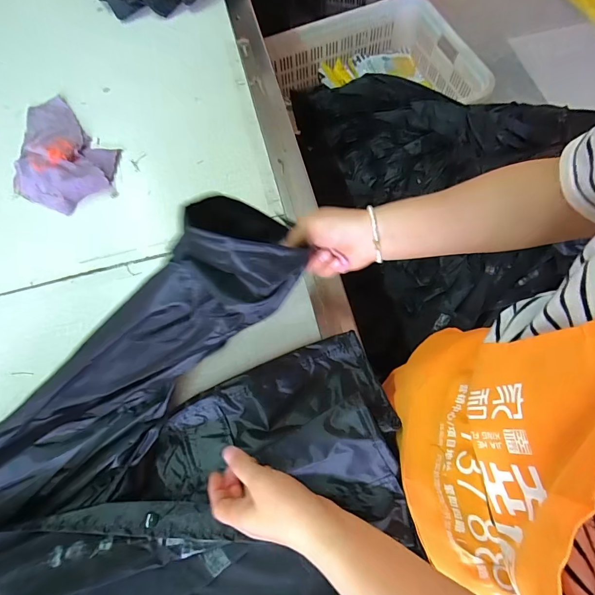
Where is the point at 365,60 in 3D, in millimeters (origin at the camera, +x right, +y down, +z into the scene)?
(269, -926, 1453)

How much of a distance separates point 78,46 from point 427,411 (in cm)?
87.5

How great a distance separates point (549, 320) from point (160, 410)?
39.6 centimetres

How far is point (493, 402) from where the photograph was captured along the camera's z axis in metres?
0.27

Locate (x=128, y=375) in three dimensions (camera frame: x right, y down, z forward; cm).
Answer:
(-18.1, 8.4, 39.6)

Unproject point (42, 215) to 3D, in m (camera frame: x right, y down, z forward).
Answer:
(-0.387, -0.125, 0.569)

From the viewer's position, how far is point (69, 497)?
0.41 metres

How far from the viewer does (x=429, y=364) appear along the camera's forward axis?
1.423ft

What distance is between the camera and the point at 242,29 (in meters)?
0.72

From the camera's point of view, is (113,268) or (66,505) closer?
(66,505)

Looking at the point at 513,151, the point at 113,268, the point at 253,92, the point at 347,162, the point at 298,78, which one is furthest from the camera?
the point at 298,78

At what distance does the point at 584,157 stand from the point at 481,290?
0.45 metres

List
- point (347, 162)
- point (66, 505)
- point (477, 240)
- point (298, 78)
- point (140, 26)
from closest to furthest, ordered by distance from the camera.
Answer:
1. point (477, 240)
2. point (66, 505)
3. point (140, 26)
4. point (347, 162)
5. point (298, 78)

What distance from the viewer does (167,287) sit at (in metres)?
0.36

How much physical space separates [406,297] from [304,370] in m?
0.40

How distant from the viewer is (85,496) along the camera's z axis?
41.1cm

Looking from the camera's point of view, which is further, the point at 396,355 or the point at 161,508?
the point at 396,355

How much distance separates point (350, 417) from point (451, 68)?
56.19 inches

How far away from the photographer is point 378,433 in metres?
0.39

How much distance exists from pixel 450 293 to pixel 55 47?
898 millimetres

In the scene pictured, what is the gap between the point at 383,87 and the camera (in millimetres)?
902

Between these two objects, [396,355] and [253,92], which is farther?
[396,355]

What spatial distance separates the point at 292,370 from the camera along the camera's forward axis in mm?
453
